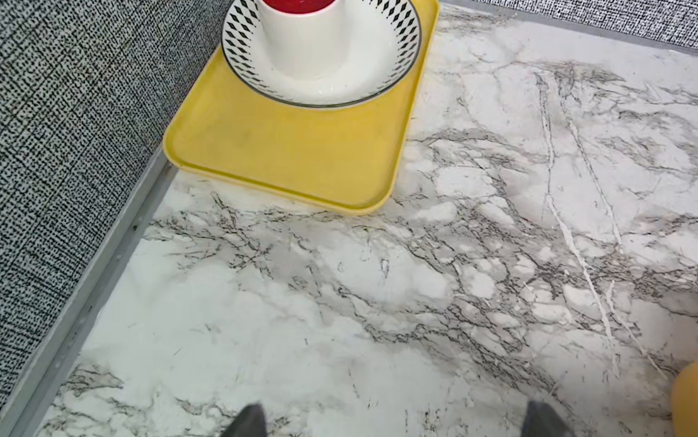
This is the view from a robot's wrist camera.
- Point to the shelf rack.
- This image doesn't seem to have a shelf rack in it.
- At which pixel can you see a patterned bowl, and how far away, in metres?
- x=380, y=59, 0.436 metres
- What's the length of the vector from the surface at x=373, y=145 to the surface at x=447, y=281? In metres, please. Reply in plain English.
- About 0.139 metres.
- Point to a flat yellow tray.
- x=294, y=152
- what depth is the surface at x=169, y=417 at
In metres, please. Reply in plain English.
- Roughly 0.319 metres from the viewpoint.
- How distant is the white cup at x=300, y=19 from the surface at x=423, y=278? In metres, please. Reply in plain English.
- Around 0.234 metres.
